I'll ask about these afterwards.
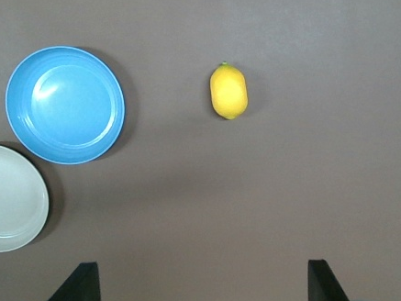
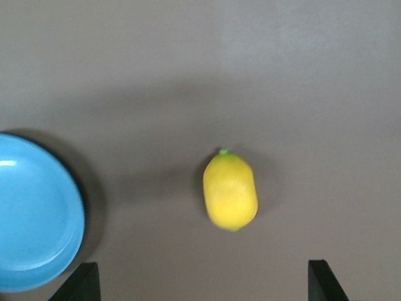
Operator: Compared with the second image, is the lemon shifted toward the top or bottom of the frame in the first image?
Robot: top
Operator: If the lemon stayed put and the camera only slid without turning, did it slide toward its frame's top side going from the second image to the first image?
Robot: no
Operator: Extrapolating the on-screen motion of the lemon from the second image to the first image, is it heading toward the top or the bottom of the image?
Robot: the top
